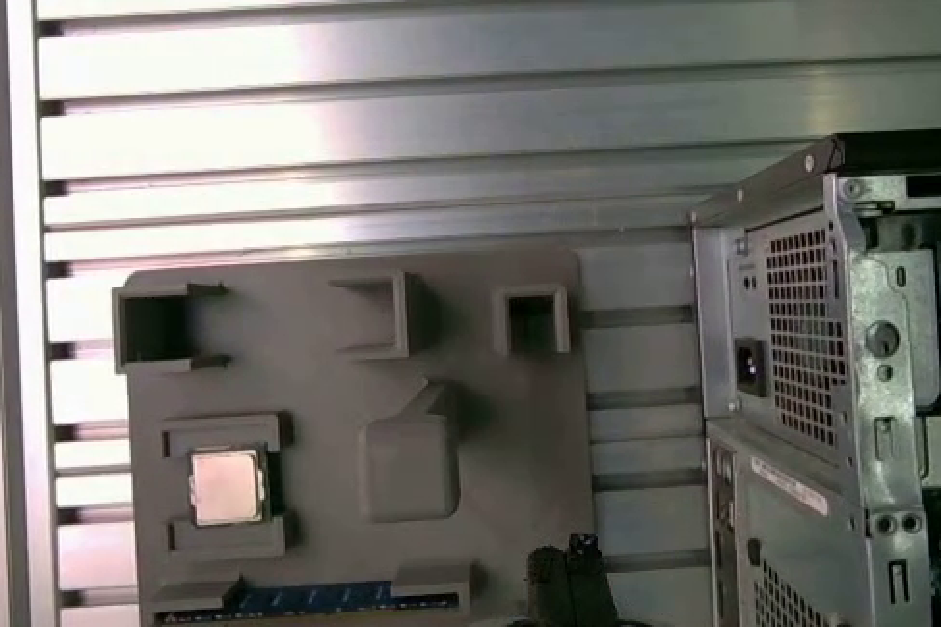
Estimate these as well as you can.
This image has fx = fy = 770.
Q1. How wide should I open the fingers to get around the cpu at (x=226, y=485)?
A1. 3.5 centimeters

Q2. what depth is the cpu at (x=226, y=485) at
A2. 34.9 centimeters

